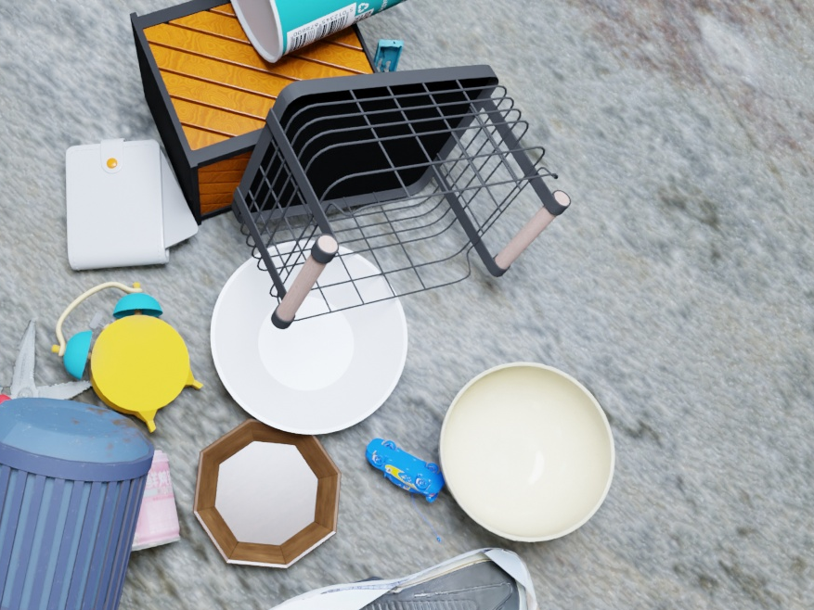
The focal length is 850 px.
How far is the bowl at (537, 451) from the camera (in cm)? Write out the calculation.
Edges: (526, 362), (526, 542)
Real size ≈ 15.8 cm
Size in the image = 542 - 362 = 180 px
Depth = focal length * real size / size in the image = 850 * 15.8 / 180 = 74.6 cm
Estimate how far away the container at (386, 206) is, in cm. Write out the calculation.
Edges: (241, 223), (542, 149)
Real size ≈ 25.4 cm
Size in the image = sqrt((542 - 241)^2 + (223 - 149)^2) = 310 px
Depth = focal length * real size / size in the image = 850 * 25.4 / 310 = 69.6 cm
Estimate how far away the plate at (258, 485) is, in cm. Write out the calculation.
Edges: (254, 419), (254, 566)
Real size ≈ 12.8 cm
Size in the image = 566 - 419 = 147 px
Depth = focal length * real size / size in the image = 850 * 12.8 / 147 = 74.0 cm
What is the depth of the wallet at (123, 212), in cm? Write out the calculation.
Edges: (66, 225), (198, 225)
Real size ≈ 12.0 cm
Size in the image = 198 - 66 = 132 px
Depth = focal length * real size / size in the image = 850 * 12.0 / 132 = 77.3 cm
